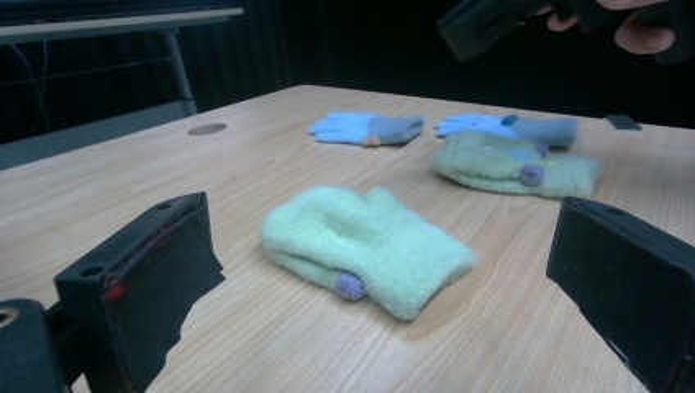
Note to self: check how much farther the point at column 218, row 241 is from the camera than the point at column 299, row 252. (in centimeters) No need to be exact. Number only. 4
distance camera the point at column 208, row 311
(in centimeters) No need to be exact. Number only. 18
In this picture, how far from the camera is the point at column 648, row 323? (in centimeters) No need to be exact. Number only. 7
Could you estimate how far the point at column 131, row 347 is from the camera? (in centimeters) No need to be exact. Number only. 7
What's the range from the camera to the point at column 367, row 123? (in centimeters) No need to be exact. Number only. 40
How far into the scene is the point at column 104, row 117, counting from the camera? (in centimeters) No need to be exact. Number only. 161
